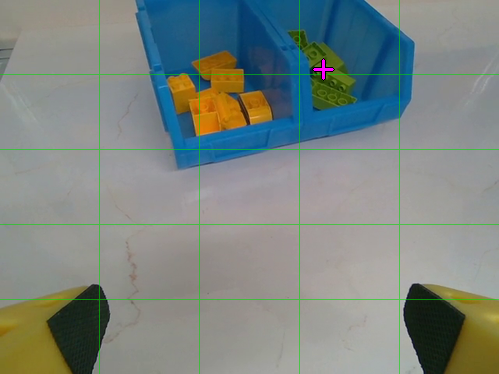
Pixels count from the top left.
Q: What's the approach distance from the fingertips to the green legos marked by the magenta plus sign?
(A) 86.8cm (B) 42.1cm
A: (B) 42.1cm
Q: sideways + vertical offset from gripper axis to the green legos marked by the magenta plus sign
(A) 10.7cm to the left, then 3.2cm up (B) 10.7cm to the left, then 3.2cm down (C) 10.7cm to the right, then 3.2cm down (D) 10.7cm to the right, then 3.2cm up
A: (D) 10.7cm to the right, then 3.2cm up
